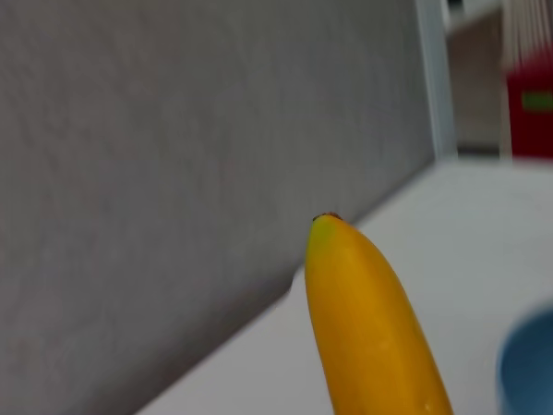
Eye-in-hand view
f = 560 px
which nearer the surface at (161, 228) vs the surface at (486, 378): the surface at (486, 378)
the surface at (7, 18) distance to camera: 43.9 centimeters
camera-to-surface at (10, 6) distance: 43.9 centimeters
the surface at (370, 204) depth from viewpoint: 81.1 centimeters
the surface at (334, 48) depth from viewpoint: 70.6 centimeters
